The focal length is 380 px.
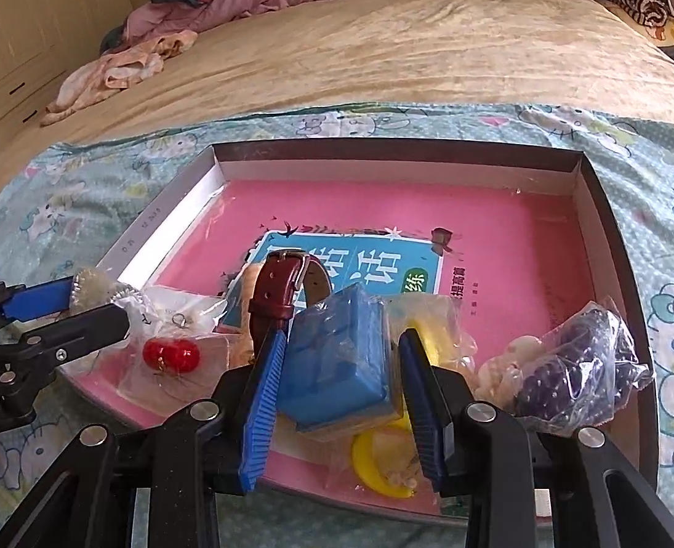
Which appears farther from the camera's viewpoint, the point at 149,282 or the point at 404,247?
the point at 149,282

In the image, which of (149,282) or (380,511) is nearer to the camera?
(380,511)

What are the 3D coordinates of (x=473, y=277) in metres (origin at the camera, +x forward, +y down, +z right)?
(0.202, 0.003, 0.076)

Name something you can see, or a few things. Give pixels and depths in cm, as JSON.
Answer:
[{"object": "purple bead bag", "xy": [580, 372], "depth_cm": 9.6}, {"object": "blue card", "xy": [364, 267], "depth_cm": 21.9}, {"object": "blue bagged jewelry box", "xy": [340, 366], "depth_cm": 10.5}]

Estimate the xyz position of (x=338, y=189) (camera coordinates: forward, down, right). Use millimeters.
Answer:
(281, -64, 1)

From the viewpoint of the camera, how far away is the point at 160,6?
3.386ft

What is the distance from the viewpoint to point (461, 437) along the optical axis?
7.3cm

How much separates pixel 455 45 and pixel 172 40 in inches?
34.95

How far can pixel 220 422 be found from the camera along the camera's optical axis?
0.07m

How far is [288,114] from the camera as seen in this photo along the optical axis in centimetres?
39.7

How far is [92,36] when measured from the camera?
1.81 m

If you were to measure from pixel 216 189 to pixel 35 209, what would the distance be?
32.0 centimetres

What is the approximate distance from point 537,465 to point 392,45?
2.081ft

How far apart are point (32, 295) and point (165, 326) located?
3.56 inches

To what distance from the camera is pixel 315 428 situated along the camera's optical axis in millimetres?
114

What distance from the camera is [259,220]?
0.28 meters

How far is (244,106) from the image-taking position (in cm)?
45.2
